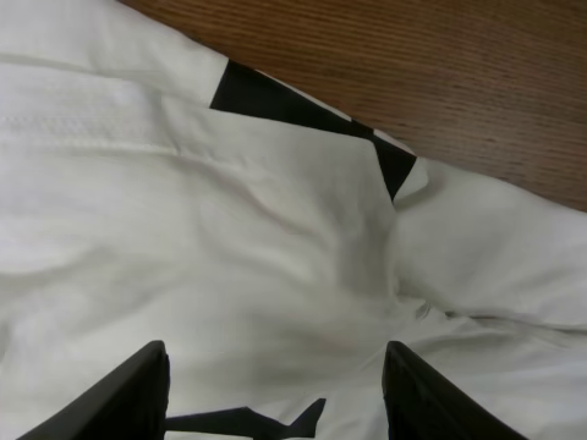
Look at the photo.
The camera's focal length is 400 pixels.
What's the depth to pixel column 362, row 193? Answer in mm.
162 millimeters

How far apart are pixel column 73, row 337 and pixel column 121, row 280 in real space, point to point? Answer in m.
0.028 meters

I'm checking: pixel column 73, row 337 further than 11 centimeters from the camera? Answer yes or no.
yes

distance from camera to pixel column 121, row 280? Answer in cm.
14.3 centimeters

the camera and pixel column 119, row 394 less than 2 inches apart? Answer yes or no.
no

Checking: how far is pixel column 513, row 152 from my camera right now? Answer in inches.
7.9 inches

